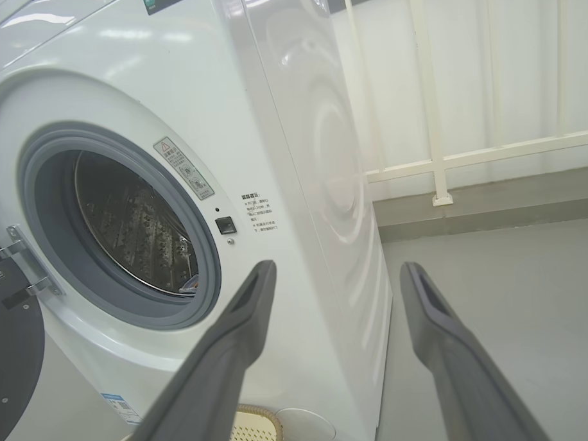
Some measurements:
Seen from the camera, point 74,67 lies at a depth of 36.5 cm.
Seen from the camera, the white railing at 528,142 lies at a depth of 104.5 cm.
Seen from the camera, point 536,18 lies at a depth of 92.8 cm.
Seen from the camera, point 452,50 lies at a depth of 104.8 cm.
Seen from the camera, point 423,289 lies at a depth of 9.0 cm.
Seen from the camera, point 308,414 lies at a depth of 50.5 cm.
